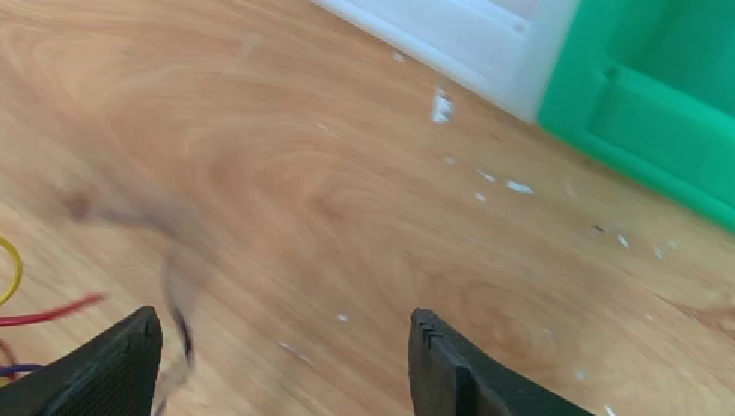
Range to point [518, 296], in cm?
around 22.4 cm
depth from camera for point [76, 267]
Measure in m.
around 0.289 m
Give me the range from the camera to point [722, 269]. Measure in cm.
around 20.7 cm
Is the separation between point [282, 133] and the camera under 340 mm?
yep
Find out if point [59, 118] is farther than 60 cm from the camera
nope
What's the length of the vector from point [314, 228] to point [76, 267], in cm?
around 12.1 cm
